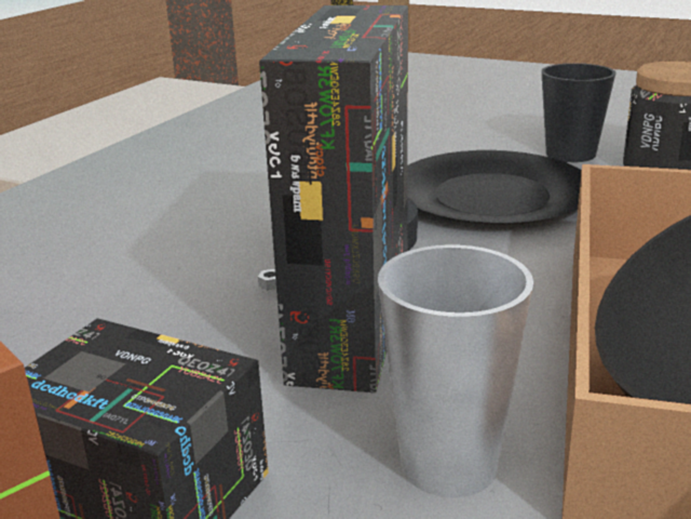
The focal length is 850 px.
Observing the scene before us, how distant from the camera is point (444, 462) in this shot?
408mm

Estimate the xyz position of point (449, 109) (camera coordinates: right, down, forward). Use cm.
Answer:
(12.6, -18.1, 102.4)

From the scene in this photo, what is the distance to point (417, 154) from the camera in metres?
0.882

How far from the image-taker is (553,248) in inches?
26.41

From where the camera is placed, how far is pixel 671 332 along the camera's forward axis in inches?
19.68

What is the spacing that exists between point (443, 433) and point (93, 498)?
0.533 ft

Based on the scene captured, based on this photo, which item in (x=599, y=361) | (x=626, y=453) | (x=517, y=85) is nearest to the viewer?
(x=626, y=453)

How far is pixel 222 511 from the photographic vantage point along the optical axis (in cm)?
40.4

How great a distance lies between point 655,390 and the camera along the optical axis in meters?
0.468

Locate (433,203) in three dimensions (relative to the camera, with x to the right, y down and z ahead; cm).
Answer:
(7.6, -4.8, 73.2)

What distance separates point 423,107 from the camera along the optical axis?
3.397ft

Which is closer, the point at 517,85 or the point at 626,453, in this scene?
the point at 626,453

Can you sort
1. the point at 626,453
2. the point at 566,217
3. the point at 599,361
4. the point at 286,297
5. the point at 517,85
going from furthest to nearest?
1. the point at 517,85
2. the point at 566,217
3. the point at 599,361
4. the point at 286,297
5. the point at 626,453

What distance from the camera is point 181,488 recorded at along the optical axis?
36.8 cm

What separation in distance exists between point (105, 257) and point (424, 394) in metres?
0.375

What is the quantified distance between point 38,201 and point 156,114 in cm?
121.4

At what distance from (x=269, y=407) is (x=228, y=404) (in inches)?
4.09

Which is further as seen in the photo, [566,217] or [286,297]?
[566,217]

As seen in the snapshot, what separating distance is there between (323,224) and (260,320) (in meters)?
0.146

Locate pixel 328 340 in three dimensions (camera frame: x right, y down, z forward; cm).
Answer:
(-1.0, 4.7, 49.0)

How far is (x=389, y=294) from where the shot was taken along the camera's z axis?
1.252ft

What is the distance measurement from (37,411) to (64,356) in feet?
0.148

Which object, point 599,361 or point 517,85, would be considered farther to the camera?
point 517,85
